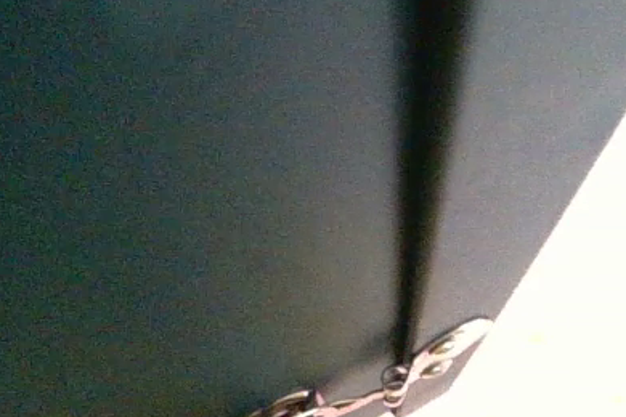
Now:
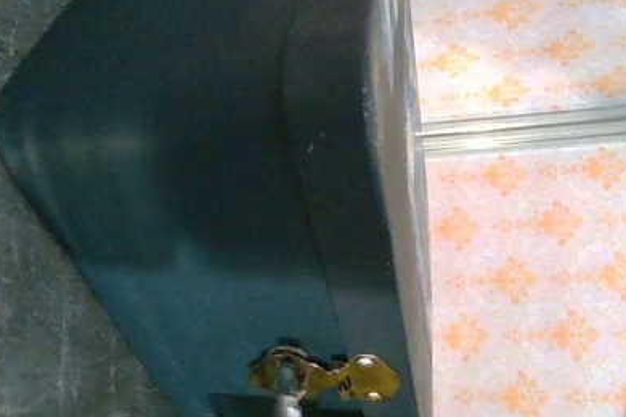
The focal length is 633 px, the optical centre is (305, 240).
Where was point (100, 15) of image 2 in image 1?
out of view
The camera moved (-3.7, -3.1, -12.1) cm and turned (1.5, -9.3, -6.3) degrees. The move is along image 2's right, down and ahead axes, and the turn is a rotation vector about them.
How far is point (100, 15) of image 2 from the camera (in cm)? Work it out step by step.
Match in image 1: out of view, so can't triangulate
Estimated depth ~ 13.7 cm
